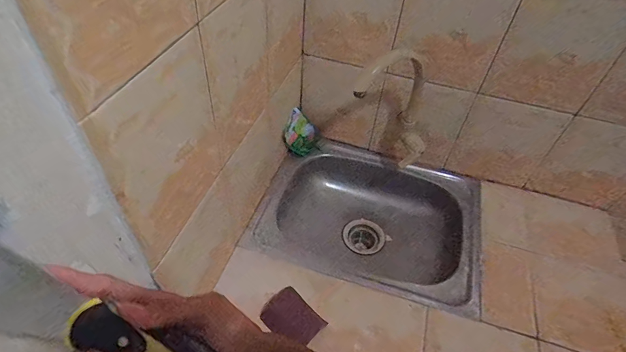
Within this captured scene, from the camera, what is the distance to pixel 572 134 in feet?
2.67

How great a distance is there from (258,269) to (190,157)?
0.33 meters

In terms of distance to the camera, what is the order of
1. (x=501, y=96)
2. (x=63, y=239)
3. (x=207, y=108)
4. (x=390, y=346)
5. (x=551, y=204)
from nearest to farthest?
(x=63, y=239) < (x=207, y=108) < (x=390, y=346) < (x=501, y=96) < (x=551, y=204)

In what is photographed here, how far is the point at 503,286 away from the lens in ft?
2.48

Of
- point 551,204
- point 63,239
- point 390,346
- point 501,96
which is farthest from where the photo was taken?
point 551,204

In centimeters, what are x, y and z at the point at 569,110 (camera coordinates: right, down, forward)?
(52.2, -13.4, 77.5)

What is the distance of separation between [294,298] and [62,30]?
570mm

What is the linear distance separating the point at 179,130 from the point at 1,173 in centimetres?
20.9

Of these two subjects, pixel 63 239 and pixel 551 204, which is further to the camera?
pixel 551 204

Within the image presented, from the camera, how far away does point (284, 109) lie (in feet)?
3.22

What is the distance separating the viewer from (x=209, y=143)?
1.809ft

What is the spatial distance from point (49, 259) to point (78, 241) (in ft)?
0.11

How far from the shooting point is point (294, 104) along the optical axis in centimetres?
97.3

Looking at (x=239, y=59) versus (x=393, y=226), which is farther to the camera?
(x=393, y=226)

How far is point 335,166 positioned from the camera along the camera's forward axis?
3.342 feet

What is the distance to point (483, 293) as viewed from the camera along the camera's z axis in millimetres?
745

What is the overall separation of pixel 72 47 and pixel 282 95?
0.69 meters

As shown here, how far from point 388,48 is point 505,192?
457mm

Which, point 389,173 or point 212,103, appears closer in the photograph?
point 212,103

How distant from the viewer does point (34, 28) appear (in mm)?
258

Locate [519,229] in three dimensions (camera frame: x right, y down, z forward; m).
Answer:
(0.457, 0.118, 0.842)

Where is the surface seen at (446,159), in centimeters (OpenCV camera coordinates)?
(35.1, -4.4, 100.6)

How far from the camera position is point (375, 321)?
708mm
